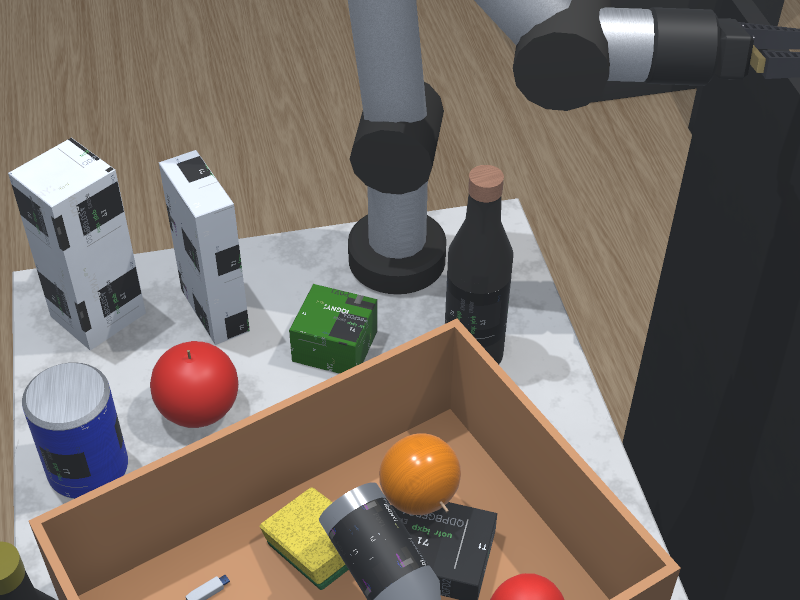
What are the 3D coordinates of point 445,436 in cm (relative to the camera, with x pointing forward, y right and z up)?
(115.7, 4.3, -12.8)

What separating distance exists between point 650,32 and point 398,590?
19.47 inches

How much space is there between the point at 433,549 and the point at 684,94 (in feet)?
7.085

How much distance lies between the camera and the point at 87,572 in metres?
1.026

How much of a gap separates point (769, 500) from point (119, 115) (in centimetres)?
199.9

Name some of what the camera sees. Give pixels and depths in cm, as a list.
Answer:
- bottle [481, 264]: 110.7 cm
- sponge [305, 539]: 102.8 cm

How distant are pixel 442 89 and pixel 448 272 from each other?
74.85 inches

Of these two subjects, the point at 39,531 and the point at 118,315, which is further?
the point at 118,315

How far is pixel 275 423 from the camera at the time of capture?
1038 millimetres

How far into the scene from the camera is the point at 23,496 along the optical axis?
1.112 metres

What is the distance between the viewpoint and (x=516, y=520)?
1094 mm

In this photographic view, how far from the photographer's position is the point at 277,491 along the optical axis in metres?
1.106

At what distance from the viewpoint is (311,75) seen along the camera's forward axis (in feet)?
9.893

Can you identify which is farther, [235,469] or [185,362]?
[185,362]

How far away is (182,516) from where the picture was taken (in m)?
1.050

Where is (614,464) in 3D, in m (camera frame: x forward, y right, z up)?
(1.140, 0.198, -0.152)

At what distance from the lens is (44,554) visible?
942mm

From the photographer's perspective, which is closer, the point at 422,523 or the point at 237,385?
the point at 422,523
